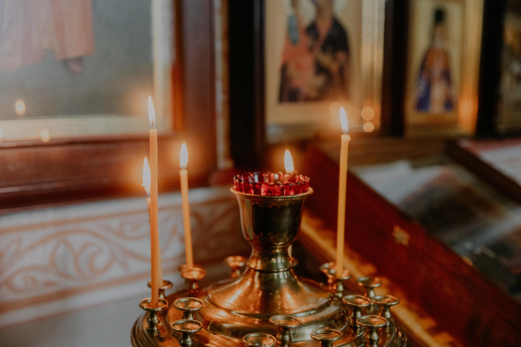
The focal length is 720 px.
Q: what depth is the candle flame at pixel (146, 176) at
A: 660mm.
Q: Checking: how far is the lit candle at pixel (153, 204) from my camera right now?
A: 606mm.
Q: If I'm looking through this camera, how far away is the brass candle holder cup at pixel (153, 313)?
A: 617mm.
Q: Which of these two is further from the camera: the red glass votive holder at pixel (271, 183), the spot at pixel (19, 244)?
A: The spot at pixel (19, 244).
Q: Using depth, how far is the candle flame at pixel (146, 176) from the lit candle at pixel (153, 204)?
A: 60mm.
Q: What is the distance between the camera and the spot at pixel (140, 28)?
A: 925mm.
